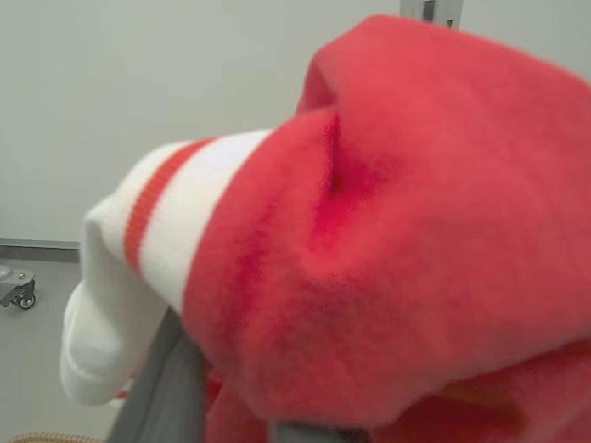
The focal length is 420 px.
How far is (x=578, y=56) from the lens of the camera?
2.120 ft

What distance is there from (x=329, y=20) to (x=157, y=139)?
35.9cm

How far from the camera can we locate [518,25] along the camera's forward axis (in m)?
0.630

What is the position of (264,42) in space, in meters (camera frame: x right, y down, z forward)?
(-0.049, -0.286, 0.660)

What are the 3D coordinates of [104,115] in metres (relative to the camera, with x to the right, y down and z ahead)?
(-0.359, -0.201, 0.738)

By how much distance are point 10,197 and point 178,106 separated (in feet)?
1.592

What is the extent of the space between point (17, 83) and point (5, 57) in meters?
0.051

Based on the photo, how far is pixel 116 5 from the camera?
63.5 centimetres

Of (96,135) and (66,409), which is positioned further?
(96,135)

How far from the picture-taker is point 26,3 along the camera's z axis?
0.634 metres

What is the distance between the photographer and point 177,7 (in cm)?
63.4

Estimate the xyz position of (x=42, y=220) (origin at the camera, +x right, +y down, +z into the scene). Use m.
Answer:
(-0.582, -0.001, 0.882)

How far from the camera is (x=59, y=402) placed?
65.3cm

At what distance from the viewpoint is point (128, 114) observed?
0.734 metres

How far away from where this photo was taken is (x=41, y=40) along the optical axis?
2.193 feet

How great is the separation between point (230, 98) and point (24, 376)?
2.069 feet

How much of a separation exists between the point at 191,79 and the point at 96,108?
20.1 centimetres

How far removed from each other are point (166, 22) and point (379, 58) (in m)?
0.680

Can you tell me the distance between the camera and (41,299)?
2.839 feet
